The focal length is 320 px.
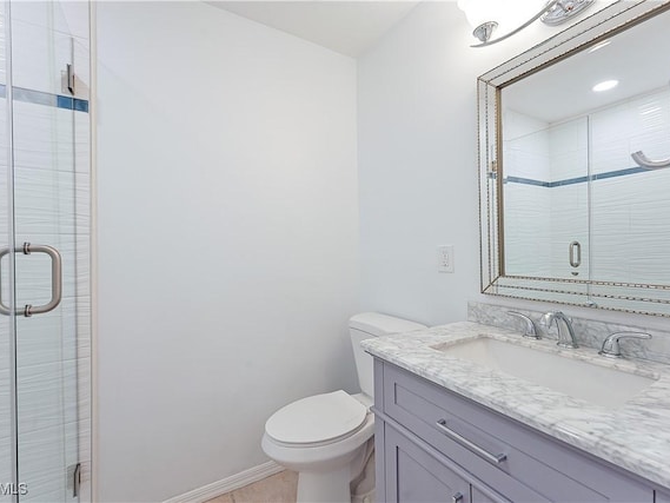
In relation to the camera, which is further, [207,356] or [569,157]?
[207,356]

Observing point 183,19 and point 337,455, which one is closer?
point 337,455

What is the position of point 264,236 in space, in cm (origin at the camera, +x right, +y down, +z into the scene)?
(-38, -8, 168)

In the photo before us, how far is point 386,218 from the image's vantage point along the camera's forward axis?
1.78m

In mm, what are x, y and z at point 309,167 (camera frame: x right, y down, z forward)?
(-152, -481, 1834)

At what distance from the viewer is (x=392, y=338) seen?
1067mm

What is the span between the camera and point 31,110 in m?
1.00

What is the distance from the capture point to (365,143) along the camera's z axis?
1940 millimetres

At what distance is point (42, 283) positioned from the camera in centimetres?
100

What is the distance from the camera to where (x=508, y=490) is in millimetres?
644

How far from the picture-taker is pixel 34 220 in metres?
1.00

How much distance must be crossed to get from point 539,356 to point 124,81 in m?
1.87

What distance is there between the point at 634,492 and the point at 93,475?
1695 millimetres

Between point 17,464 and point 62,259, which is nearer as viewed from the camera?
point 17,464

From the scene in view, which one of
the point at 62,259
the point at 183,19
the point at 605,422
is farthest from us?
the point at 183,19

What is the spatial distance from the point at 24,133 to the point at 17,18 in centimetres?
34

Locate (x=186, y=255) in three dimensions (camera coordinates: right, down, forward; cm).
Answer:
(-70, 2, 147)

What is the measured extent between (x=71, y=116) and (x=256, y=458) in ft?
5.82

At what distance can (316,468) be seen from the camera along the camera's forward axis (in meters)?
1.21

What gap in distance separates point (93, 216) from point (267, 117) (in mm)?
949

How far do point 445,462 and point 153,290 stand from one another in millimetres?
1284

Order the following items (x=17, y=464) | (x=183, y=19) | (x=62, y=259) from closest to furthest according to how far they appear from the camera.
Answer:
(x=17, y=464)
(x=62, y=259)
(x=183, y=19)

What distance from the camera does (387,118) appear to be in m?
1.76
